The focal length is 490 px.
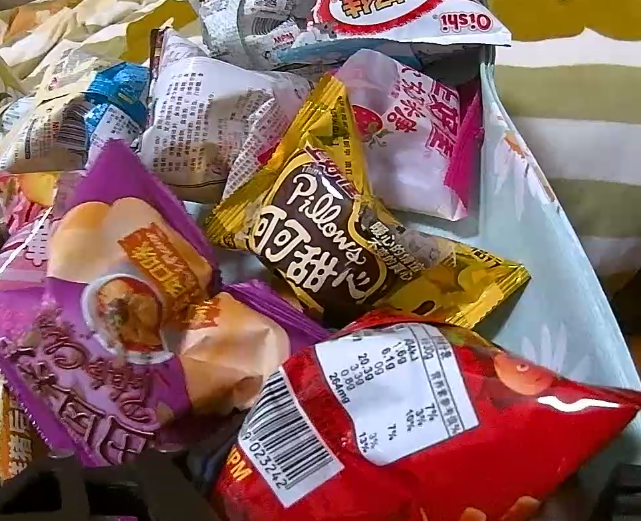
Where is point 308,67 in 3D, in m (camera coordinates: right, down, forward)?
(-0.008, -0.100, 0.245)

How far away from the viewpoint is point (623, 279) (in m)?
0.576

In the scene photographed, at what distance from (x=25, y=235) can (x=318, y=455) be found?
18.2cm

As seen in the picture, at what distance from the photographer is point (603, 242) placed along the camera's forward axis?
0.510 metres

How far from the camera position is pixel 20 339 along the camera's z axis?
13.9 centimetres

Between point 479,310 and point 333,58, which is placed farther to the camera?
point 333,58

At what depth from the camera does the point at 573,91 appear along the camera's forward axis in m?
0.467

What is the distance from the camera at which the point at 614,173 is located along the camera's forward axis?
0.470 metres

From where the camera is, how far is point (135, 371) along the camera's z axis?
13.8 cm

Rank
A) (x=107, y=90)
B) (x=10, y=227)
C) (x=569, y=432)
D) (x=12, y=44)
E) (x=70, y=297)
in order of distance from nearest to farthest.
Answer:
(x=569, y=432) < (x=70, y=297) < (x=10, y=227) < (x=107, y=90) < (x=12, y=44)

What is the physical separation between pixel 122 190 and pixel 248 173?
0.056 m

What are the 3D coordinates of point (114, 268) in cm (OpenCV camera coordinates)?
(-6.7, 0.1, 15.2)

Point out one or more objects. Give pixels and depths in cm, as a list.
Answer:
- puffy red crisp bag (431,421): 8.7 cm
- brown oval label (337,243): 16.4 cm

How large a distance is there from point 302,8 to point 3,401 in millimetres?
260

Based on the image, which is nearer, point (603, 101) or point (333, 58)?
point (333, 58)

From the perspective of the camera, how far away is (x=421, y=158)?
0.672 ft

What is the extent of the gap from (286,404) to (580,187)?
1.635 feet

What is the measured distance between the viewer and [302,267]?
0.167 m
